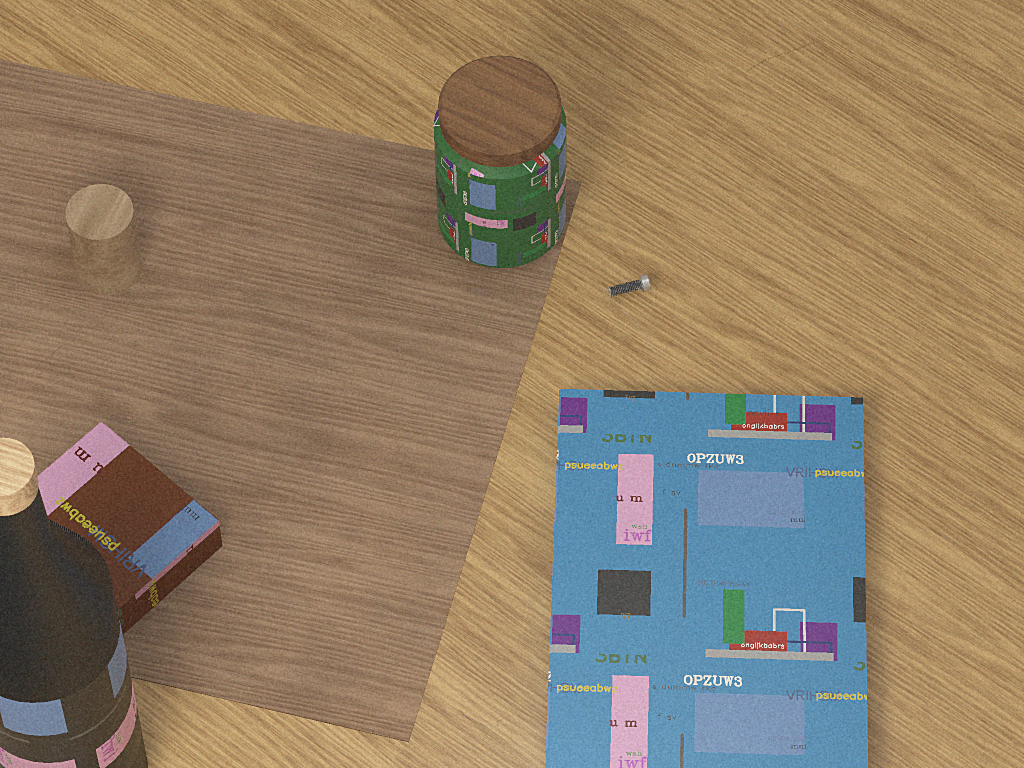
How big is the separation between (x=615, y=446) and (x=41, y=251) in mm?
343

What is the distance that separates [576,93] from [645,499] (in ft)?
0.914

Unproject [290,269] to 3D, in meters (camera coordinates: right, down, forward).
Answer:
(-0.122, -0.063, 2.053)

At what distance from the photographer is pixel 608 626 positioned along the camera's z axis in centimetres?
191.6

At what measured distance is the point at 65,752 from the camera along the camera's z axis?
179.0 cm

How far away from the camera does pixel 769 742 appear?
74.03 inches

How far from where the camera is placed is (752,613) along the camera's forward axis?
75.58 inches

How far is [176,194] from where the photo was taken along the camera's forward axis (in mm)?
2080

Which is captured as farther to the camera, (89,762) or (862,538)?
(862,538)

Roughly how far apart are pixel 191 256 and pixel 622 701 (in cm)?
36.7

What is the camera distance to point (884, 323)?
6.669ft

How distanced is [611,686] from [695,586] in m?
0.073

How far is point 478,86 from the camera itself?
198.2cm

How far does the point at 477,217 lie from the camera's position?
200.8 cm

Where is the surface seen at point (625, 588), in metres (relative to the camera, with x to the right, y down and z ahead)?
(0.059, 0.106, 1.928)

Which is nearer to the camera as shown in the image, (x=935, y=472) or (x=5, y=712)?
(x=5, y=712)
